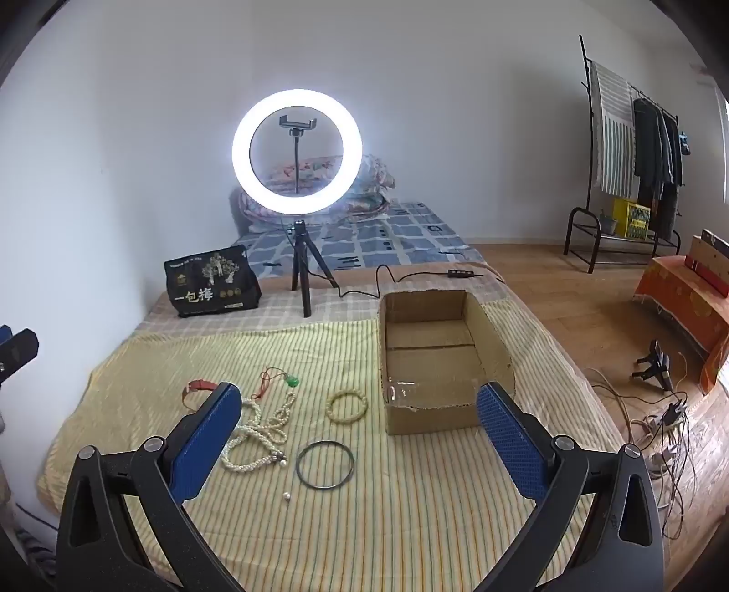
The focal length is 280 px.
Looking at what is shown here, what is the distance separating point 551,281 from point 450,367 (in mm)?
1306

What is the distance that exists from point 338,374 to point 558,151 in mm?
2145

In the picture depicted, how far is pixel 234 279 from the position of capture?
60.3 cm

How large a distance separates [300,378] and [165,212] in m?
0.726

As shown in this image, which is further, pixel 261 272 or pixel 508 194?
pixel 508 194

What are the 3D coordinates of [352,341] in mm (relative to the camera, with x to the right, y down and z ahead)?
(-11, 68, 495)

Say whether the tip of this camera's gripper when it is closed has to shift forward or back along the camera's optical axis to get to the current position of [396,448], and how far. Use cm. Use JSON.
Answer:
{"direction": "forward", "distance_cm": 17.7}

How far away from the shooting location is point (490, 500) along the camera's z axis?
22.5 centimetres

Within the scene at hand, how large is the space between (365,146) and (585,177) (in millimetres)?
1724

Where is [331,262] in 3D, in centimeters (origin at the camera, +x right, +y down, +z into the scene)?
(-8.4, -12.6, 87.1)

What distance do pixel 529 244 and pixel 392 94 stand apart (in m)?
1.419

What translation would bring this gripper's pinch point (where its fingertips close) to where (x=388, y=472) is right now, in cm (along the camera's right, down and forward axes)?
(3.3, 15.8, 14.9)

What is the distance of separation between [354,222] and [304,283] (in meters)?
0.786

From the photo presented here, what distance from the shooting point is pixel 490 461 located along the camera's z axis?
0.876 ft

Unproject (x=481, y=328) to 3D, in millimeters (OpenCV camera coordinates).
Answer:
(201, 42, 428)

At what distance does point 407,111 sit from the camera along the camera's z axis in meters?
1.399

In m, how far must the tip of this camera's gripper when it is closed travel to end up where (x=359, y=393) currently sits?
0.272

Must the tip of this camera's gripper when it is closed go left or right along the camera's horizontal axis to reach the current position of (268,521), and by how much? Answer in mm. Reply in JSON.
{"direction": "left", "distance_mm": 100}

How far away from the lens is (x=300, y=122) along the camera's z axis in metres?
0.454

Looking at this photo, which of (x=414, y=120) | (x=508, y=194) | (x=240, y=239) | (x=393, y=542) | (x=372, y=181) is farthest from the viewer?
(x=508, y=194)

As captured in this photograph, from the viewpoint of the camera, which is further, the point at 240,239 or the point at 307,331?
the point at 240,239

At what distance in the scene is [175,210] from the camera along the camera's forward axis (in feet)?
2.514

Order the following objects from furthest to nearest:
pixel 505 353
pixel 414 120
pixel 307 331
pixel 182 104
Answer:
pixel 414 120
pixel 182 104
pixel 307 331
pixel 505 353

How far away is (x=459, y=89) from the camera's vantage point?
4.238ft

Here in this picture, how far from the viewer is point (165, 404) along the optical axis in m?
0.369

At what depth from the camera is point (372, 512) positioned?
0.778 feet

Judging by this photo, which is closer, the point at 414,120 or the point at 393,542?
the point at 393,542
